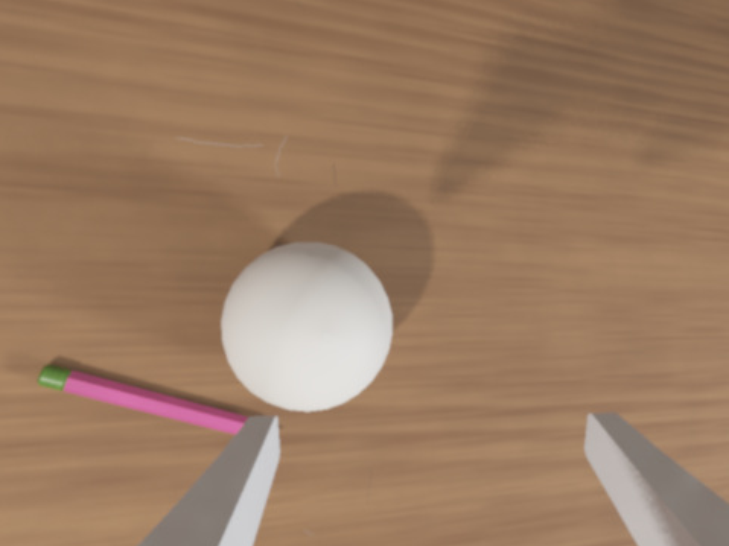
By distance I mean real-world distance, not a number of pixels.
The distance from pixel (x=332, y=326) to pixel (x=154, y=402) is 0.092 m.
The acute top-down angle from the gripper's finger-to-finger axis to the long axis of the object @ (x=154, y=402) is 22°.
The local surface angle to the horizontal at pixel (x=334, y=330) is 8°.
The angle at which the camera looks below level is 73°.
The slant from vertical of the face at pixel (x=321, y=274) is 50°.
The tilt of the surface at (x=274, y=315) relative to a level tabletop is 36°.
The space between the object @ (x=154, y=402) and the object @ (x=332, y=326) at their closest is 0.024 m.
